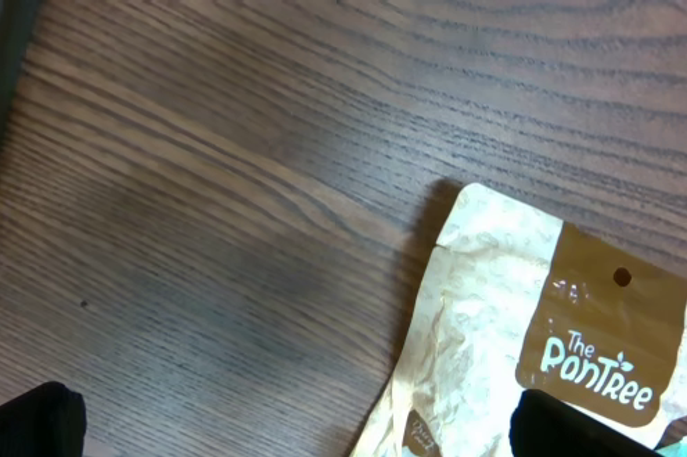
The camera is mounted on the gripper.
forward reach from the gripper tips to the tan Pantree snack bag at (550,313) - 73 mm
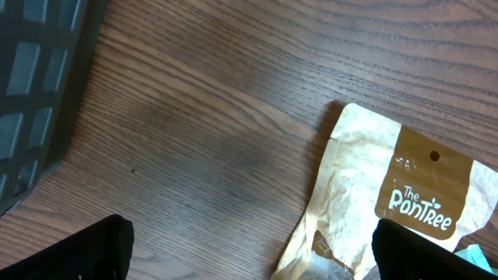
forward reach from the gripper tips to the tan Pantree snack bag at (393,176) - 74 mm
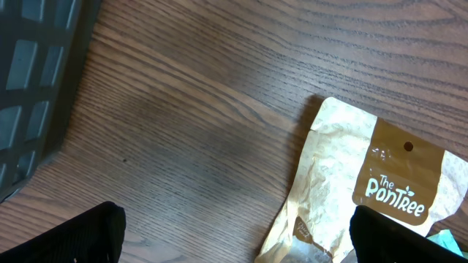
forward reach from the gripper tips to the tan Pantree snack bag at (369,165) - 74 mm
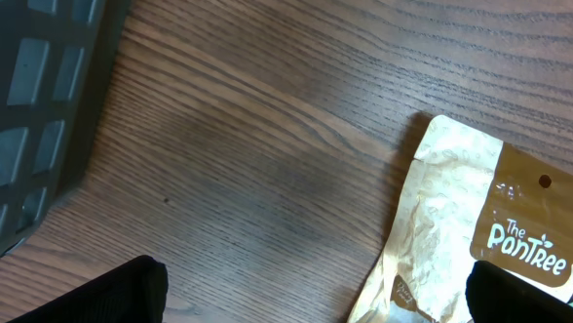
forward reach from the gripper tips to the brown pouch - 74 mm
